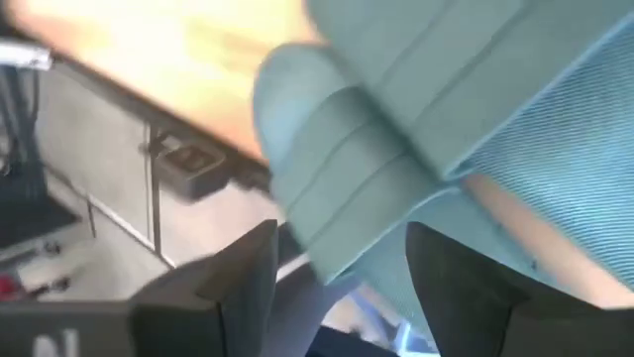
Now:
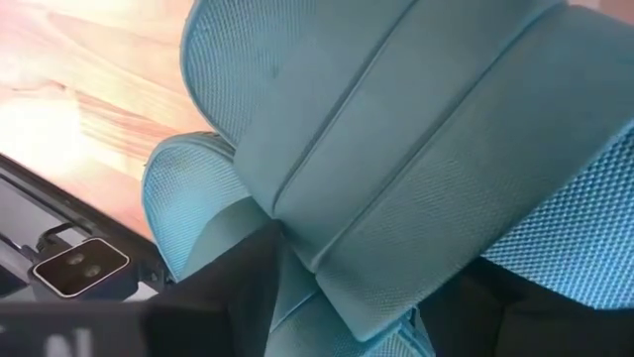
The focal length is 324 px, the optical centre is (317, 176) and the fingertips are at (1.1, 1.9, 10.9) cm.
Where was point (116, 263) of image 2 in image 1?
[214, 160]
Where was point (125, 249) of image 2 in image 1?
[218, 152]
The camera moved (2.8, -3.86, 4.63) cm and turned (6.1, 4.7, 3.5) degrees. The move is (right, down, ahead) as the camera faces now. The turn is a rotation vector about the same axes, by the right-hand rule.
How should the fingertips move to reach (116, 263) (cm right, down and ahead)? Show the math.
Match in image 1: (214, 160)
Lens distortion: small
Without the rotation = (214, 160) rotated by (-6.1, -4.7, -3.5) degrees = (184, 202)
Parallax in x = 184 − 116 = 68 px
Pixels from centre = 184 − 317 = -133 px
Depth = (focal length × move right − pixels from centre × move ahead) ÷ parallax = (324 × 2.8 − (-133) × 4.63) ÷ 68 = (907.2 − (-615.79)) ÷ 68 = 1522.99 ÷ 68 = 22.4 cm
Right of the camera ≈ -14.1 cm
Down from the camera ≈ 6.0 cm
From the fingertips = (right, down, depth) − fingertips = (-14.1, 6.0, 22.4) − (1.1, 1.9, 10.9) = (-15.2, 4.1, 11.5) cm
If I closed now, would that point be between the fingertips? no
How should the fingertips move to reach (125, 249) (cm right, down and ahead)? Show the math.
Match in image 1: (218, 152)
Lens distortion: small
Without the rotation = (218, 152) rotated by (-6.1, -4.7, -3.5) degrees = (188, 193)
Parallax in x = 188 − 125 = 63 px
Pixels from centre = 188 − 317 = -129 px
Depth = (focal length × move right − pixels from centre × move ahead) ÷ parallax = (324 × 2.8 − (-129) × 4.63) ÷ 63 = (907.2 − (-597.27)) ÷ 63 = 1504.47 ÷ 63 = 23.9 cm
Right of the camera ≈ -14.4 cm
Down from the camera ≈ 5.4 cm
From the fingertips = (right, down, depth) − fingertips = (-14.4, 5.4, 23.9) − (1.1, 1.9, 10.9) = (-15.5, 3.5, 13.0) cm
If I closed now, would that point be between the fingertips? no
